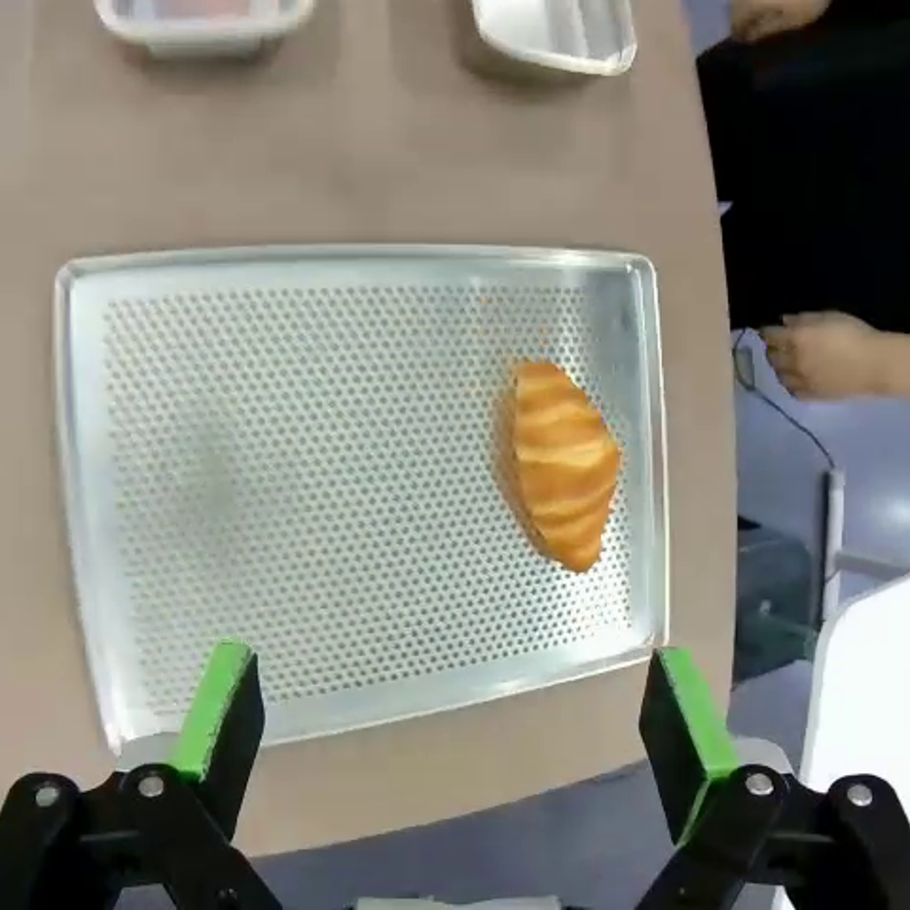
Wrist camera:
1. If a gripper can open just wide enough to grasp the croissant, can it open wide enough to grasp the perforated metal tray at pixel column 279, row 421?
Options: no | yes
no
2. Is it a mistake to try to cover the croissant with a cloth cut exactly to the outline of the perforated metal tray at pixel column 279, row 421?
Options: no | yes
no
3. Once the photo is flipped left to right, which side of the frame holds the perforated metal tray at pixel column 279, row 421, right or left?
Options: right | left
right
